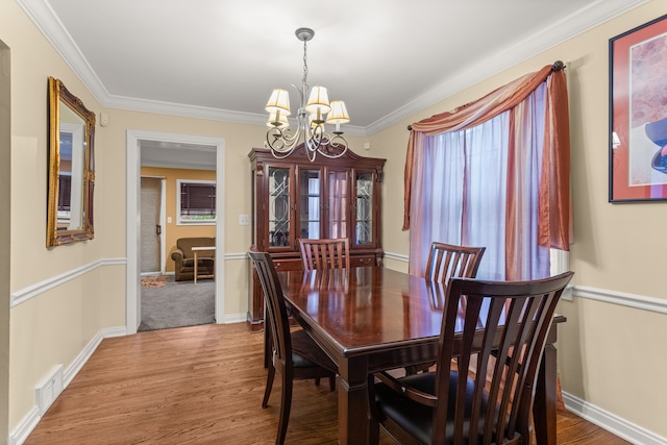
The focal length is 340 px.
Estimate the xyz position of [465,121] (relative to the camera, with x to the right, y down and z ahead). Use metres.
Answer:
(1.03, -0.79, 2.63)

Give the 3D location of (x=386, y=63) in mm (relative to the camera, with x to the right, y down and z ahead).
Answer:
(403, -1221, 2570)

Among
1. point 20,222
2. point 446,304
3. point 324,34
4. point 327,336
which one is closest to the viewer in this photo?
point 446,304

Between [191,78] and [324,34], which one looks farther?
[191,78]

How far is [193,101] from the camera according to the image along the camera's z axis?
11.2ft

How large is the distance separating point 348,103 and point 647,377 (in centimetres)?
301

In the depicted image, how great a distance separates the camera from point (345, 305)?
1561mm

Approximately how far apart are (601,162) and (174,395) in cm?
298

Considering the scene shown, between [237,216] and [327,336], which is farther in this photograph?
[237,216]

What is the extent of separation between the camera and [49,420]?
1937 mm

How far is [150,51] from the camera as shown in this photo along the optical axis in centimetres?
240

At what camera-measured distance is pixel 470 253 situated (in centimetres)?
211

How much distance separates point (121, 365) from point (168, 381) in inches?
22.9

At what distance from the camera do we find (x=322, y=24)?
206 centimetres

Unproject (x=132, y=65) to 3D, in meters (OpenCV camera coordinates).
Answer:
(-1.56, -1.22, 2.61)

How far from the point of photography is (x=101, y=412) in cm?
203

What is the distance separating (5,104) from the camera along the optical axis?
161 cm

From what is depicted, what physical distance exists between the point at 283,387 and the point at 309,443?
0.37 metres

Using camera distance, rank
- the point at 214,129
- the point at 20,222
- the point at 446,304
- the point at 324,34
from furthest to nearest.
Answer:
the point at 214,129
the point at 324,34
the point at 20,222
the point at 446,304

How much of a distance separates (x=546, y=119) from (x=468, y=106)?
0.70 m

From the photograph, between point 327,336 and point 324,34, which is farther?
point 324,34

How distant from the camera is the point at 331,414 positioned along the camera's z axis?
6.63 feet

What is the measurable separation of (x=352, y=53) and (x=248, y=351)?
2.57 meters
